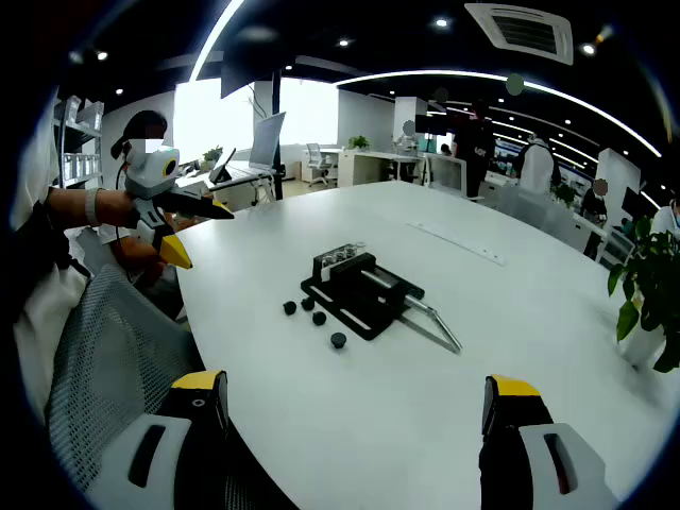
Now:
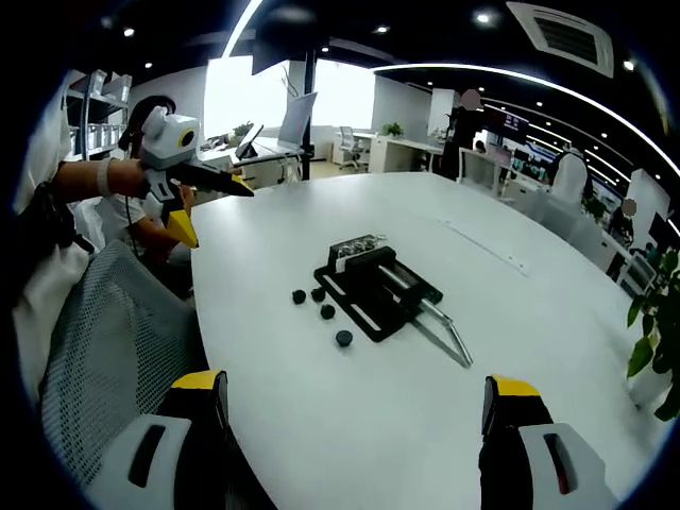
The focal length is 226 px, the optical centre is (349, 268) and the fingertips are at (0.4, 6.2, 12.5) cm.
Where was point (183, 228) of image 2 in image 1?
[176, 251]
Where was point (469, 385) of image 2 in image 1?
[461, 368]
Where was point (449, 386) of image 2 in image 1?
[443, 373]
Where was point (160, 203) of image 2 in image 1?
[152, 229]
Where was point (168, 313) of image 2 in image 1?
[165, 335]
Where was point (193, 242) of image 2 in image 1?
[187, 263]
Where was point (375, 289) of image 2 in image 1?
[360, 293]
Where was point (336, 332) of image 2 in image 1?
[330, 335]
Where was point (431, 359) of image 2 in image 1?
[422, 350]
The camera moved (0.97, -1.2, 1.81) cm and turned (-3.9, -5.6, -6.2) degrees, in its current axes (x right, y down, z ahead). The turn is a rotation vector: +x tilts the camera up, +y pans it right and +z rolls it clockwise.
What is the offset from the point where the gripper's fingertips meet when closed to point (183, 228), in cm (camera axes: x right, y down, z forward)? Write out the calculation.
In image 1: (176, 251)
Lens distortion: too large to triangulate
Depth: about 19.2 cm
Right of the camera: about -18.0 cm
Down from the camera: about -4.3 cm
From the fingertips = (right, down, depth) - fingertips = (-18.0, -4.3, 19.2) - (0.4, 6.2, 12.5) = (-18.4, -10.5, 6.7) cm
Is that point where the fingertips would close? no
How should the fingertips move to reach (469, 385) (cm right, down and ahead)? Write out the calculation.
In image 1: (461, 368)
Lens distortion: too large to triangulate
Depth: about 20.6 cm
Right of the camera: about 13.6 cm
Down from the camera: about 13.2 cm
From the fingertips = (right, down, depth) - fingertips = (13.6, 13.2, 20.6) - (0.4, 6.2, 12.5) = (13.2, 7.0, 8.1) cm
Is that point where the fingertips would close? no
